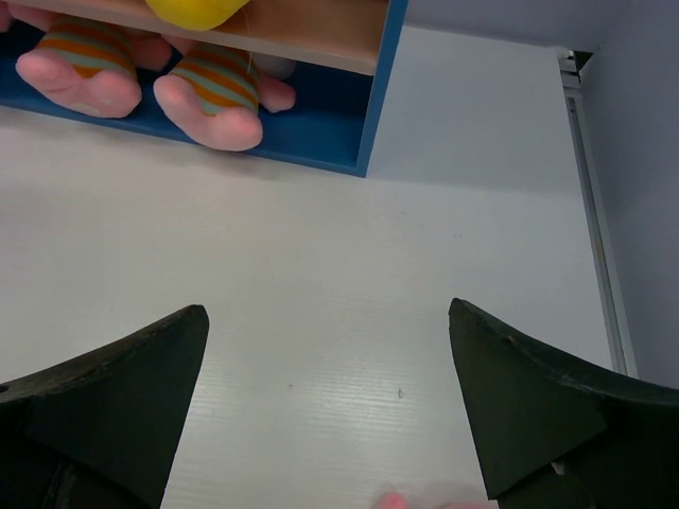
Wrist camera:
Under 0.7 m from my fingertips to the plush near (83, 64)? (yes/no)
yes
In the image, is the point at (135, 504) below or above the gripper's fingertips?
below
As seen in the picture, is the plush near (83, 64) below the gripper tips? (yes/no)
no
